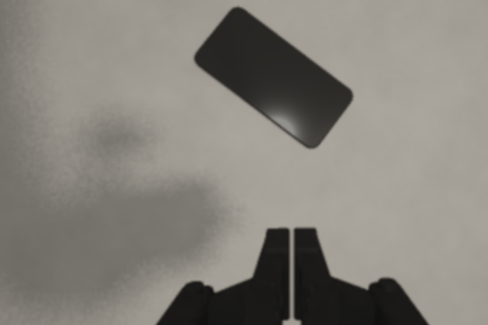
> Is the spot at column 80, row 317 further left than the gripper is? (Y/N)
Y
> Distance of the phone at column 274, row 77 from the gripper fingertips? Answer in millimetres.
Estimated at 292 millimetres.
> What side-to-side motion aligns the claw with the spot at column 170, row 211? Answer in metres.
It comes to 0.114 metres to the left.
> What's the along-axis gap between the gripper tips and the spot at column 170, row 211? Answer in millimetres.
Around 265 millimetres to go.
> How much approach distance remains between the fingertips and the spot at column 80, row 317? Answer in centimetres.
24.4 centimetres along the approach axis.
